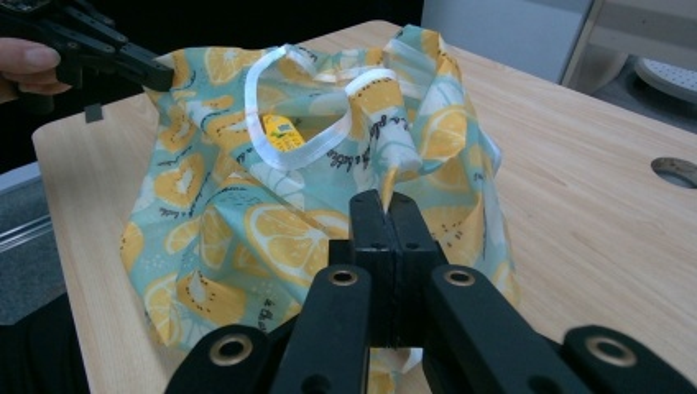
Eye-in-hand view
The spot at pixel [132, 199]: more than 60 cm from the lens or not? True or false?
False
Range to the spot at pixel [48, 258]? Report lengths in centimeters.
107.5 cm
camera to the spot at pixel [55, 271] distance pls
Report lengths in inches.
41.0 in
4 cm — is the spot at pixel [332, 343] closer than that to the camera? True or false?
False
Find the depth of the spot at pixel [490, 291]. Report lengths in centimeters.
6.5 cm
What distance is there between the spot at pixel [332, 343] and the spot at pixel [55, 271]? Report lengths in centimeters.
132.4 cm
